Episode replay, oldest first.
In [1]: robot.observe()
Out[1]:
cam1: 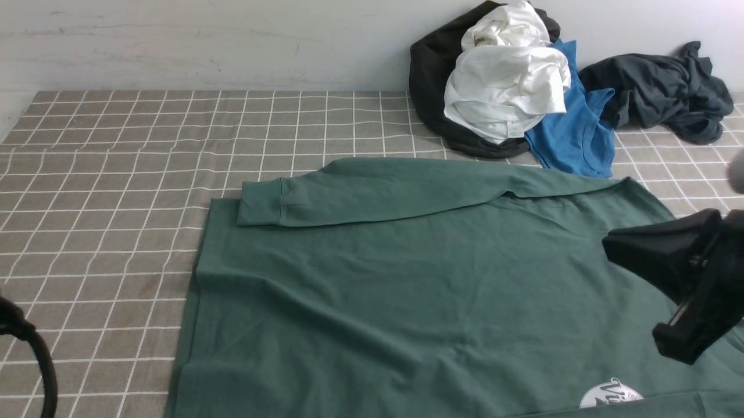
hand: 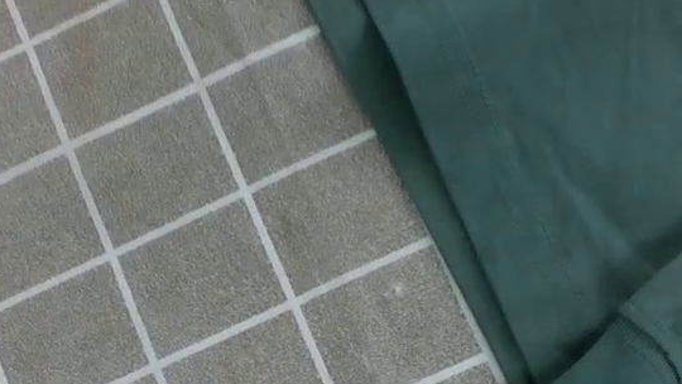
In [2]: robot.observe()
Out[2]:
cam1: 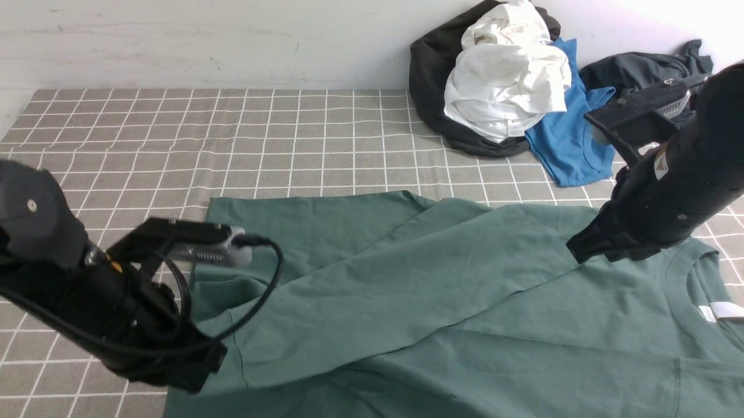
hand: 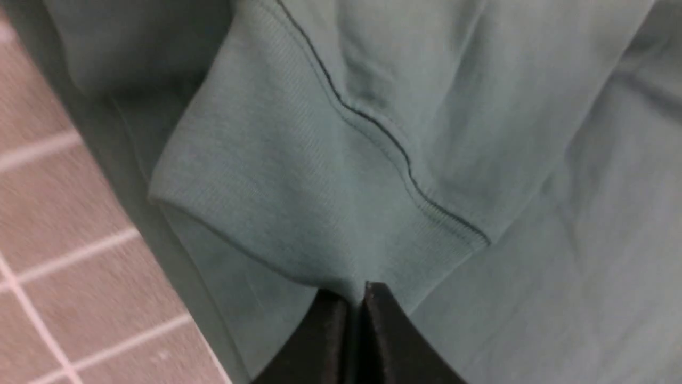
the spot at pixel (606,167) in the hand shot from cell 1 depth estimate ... 0.349 meters
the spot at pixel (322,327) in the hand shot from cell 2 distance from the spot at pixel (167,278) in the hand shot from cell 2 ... 0.111 meters
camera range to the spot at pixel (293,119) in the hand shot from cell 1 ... 0.365 meters
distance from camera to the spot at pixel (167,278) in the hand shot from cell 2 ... 0.183 meters
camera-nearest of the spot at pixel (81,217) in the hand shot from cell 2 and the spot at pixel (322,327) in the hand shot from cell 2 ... The spot at pixel (322,327) in the hand shot from cell 2
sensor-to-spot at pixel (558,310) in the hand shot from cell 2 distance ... 0.204 meters
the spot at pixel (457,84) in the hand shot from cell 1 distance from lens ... 0.354 meters
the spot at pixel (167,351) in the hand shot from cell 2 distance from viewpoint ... 0.187 meters
